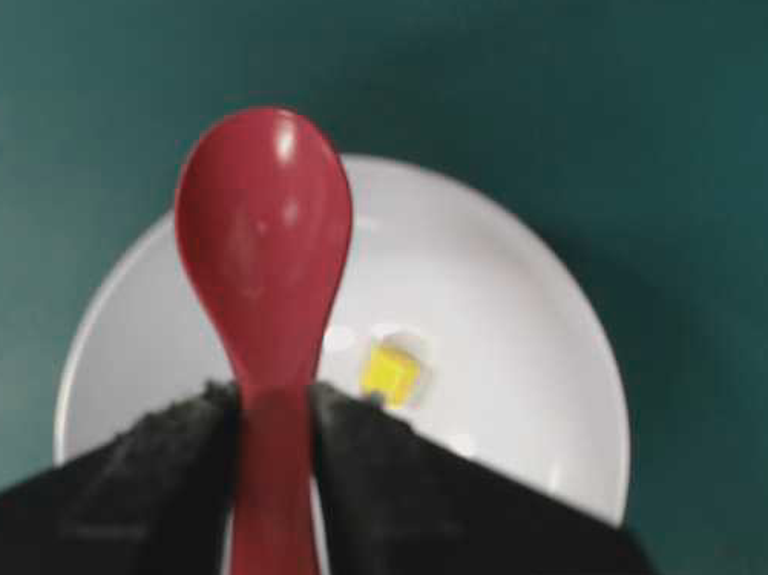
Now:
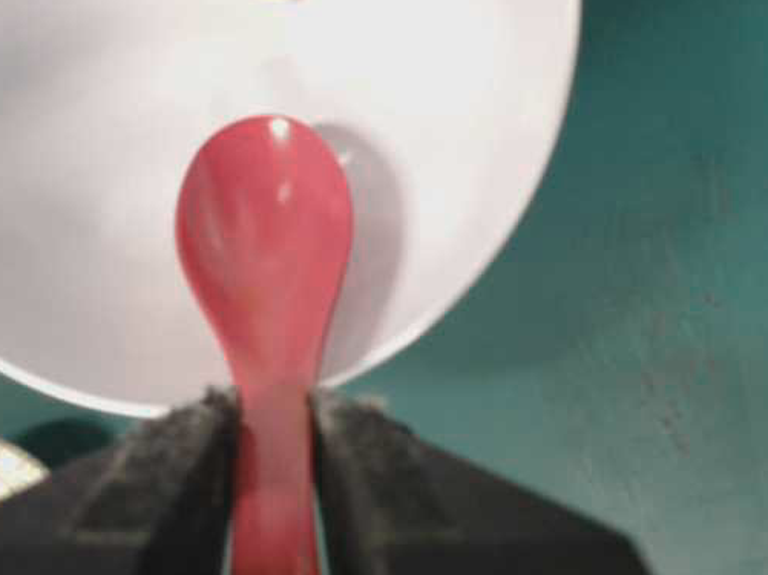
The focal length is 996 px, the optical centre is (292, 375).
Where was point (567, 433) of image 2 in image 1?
out of view
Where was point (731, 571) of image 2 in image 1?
out of view
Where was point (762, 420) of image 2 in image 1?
out of view
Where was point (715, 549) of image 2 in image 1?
out of view
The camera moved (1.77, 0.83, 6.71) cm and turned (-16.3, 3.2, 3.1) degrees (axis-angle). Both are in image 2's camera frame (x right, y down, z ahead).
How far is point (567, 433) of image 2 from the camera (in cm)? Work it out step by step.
In image 1: out of view, so can't triangulate
Estimated depth ≈ 28.0 cm
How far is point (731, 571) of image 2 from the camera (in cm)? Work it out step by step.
In image 1: out of view, so can't triangulate
Estimated depth ≈ 28.1 cm
